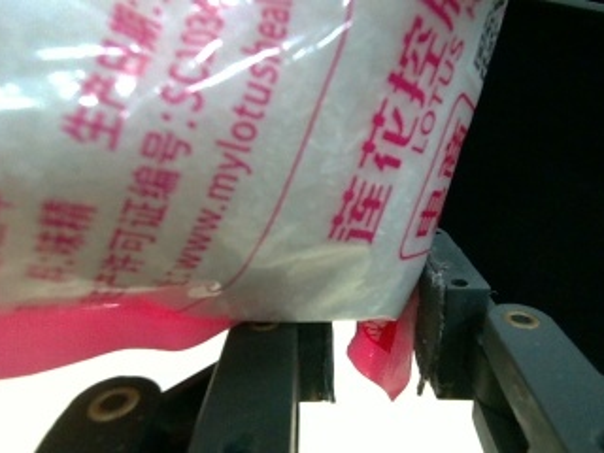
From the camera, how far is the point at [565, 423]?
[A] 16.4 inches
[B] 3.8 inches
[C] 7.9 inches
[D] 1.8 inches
D
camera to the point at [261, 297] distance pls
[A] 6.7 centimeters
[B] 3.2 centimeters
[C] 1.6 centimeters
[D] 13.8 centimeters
A
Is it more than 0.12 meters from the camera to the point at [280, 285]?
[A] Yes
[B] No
B
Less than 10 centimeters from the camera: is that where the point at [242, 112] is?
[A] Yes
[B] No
A
